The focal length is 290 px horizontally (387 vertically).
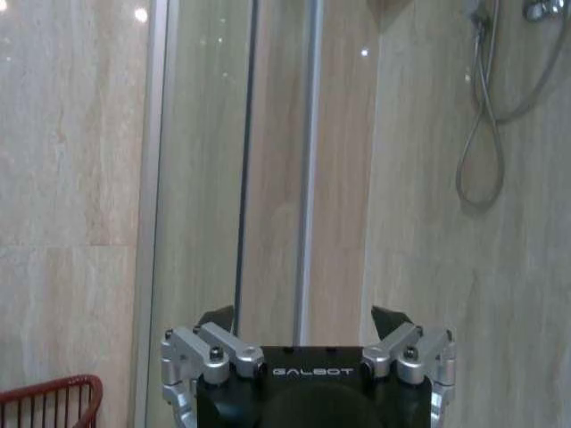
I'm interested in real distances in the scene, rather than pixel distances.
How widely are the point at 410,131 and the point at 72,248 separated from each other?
1050mm

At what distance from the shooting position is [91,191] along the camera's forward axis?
1.968ft

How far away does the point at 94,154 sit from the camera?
60.0 cm

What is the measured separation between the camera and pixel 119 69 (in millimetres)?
622

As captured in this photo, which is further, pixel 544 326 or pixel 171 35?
pixel 544 326

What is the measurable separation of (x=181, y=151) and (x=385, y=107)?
81.5 centimetres

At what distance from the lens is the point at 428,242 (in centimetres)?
100.6

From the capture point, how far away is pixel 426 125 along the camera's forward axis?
1.04 m

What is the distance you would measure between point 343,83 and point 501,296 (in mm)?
722

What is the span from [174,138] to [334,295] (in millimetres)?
705

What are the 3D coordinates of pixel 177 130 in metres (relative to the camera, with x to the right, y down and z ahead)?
(-0.261, -0.151, 0.679)

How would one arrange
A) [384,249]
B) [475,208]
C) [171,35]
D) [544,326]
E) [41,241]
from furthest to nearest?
[384,249]
[475,208]
[544,326]
[171,35]
[41,241]

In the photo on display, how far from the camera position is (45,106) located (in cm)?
55.0

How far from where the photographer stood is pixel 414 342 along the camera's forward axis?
15.2 centimetres

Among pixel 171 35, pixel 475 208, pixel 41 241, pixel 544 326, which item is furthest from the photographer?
pixel 475 208

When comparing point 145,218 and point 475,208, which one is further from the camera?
point 475,208

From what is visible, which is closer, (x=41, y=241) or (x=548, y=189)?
(x=41, y=241)

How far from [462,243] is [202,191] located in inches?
31.53

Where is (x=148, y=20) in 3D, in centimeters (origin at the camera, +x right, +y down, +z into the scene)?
(-31.6, -33.1, 65.3)

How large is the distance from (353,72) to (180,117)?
69.7 centimetres

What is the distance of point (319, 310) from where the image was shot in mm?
1051

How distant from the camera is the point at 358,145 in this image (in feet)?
3.75

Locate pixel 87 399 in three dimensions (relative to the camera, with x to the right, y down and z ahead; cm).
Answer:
(-41.9, 28.4, 60.2)
